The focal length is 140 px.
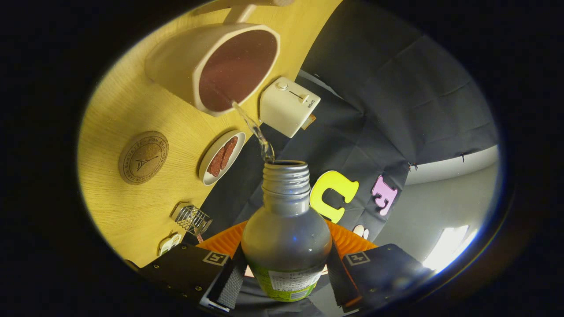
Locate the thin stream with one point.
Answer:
[257,132]

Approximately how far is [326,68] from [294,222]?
98.4 cm

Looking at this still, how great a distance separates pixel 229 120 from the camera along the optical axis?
0.33 m

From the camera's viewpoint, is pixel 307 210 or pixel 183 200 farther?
pixel 183 200

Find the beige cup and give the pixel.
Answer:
(220, 66)

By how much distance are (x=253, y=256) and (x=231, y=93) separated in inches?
5.65

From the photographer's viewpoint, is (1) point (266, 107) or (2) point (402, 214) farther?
(2) point (402, 214)

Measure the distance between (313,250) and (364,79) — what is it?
3.155 feet

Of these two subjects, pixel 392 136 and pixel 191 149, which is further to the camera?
pixel 392 136

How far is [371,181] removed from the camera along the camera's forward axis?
88.0 cm

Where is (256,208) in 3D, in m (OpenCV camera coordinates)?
(-0.145, 0.253, 0.674)

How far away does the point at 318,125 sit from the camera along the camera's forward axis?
0.80m

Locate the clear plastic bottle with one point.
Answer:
(286, 233)

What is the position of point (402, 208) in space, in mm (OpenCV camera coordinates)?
(1417, 614, 1238)

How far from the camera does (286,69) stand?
16.20 inches

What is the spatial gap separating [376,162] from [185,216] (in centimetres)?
112.6

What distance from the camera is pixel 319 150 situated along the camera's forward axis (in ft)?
2.59

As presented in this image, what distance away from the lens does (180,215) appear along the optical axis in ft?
0.91

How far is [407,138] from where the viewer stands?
80.2cm

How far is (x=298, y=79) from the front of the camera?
811 mm
